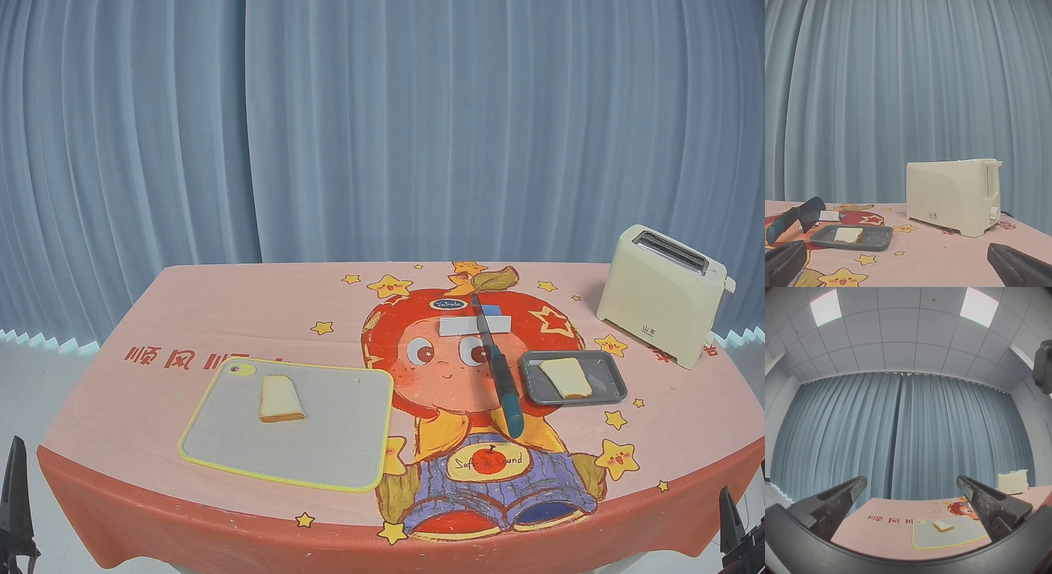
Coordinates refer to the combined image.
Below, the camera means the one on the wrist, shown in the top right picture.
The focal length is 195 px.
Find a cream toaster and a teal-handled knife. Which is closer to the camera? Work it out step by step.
Cream toaster: pixel (953, 195), depth ≈ 40.2 cm
Teal-handled knife: pixel (793, 220), depth ≈ 35.6 cm
Depths: 35.6 < 40.2
Closer: teal-handled knife
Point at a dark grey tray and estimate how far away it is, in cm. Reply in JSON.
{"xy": [872, 240], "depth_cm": 36.4}
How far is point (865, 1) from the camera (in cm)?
136.4
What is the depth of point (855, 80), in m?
1.303
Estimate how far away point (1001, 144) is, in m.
1.267
